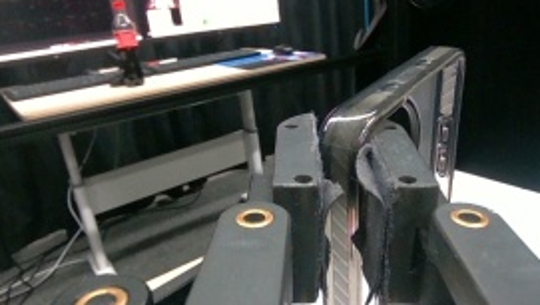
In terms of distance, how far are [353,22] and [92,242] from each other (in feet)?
6.37

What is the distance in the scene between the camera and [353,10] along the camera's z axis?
2.67 meters

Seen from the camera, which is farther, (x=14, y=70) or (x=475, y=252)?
(x=14, y=70)

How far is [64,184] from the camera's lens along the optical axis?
80.42 inches

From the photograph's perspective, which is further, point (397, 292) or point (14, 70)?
point (14, 70)

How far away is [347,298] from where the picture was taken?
0.10 meters

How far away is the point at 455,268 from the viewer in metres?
0.07

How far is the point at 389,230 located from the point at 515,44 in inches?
53.76

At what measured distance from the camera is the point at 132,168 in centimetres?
181.0

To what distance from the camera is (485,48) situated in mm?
1306

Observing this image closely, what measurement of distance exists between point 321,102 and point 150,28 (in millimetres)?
1306

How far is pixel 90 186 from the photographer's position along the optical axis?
1719 mm

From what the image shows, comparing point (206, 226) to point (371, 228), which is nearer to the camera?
point (371, 228)

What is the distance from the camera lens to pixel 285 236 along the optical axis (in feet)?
0.24

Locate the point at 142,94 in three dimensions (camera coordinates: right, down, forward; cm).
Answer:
(-33.9, -15.4, 120.4)

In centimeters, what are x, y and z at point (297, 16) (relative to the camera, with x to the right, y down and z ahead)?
(16.5, -76.6, 247.7)

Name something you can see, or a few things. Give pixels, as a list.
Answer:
- case [409, 94]

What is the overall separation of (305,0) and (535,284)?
8.473 feet
